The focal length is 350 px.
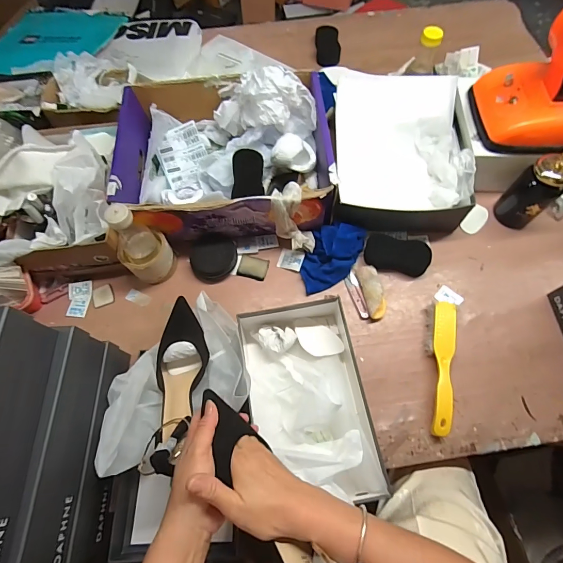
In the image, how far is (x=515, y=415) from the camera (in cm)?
58.4

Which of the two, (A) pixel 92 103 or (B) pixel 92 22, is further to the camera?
(B) pixel 92 22

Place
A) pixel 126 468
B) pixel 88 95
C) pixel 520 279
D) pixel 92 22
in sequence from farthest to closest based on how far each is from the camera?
pixel 92 22 > pixel 88 95 > pixel 520 279 > pixel 126 468

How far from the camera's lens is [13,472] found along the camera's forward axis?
0.380 m

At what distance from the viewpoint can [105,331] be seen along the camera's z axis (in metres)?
0.675

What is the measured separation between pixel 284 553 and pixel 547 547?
1098 mm

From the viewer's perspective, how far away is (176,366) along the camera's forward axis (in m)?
0.591

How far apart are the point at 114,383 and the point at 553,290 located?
78.7 cm

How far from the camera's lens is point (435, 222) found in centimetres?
71.6

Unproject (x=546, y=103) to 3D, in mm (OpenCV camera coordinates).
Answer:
(470, -315, 610)

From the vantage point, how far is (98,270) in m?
0.697

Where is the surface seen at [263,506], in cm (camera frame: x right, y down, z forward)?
(-1.7, 21.5, 33.2)

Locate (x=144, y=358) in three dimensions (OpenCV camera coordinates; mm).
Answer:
(-228, 129, 579)

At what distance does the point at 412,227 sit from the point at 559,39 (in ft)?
1.256

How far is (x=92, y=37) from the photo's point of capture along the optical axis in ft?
3.195

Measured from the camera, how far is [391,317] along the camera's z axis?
0.662 metres

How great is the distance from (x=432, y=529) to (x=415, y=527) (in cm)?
2.2

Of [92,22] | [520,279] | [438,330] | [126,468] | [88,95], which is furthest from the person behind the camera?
[92,22]

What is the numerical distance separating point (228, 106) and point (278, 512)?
72.3 centimetres

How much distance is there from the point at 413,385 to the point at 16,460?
0.567m

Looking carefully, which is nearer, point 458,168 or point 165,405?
point 165,405

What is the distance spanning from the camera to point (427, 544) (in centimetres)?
30.8

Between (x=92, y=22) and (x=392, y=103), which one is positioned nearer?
(x=392, y=103)
